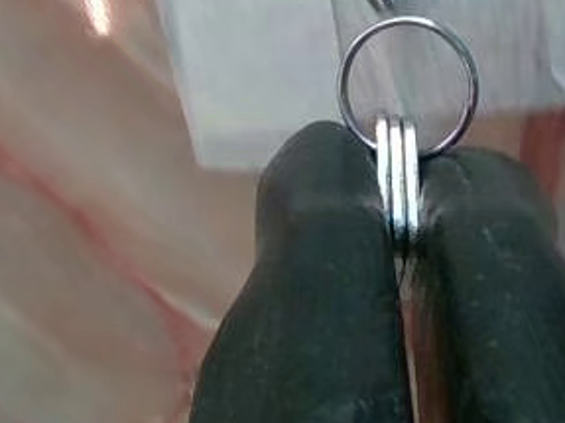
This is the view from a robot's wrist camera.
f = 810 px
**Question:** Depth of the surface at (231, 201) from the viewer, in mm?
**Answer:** about 153mm

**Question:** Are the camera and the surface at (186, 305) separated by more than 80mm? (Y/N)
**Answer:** Y

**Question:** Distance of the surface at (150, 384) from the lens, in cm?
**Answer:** about 19.4cm

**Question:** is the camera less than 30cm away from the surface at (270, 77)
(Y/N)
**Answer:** Y

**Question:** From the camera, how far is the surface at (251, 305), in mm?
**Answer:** about 69mm

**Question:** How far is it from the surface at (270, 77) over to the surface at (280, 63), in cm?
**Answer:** about 0.3cm

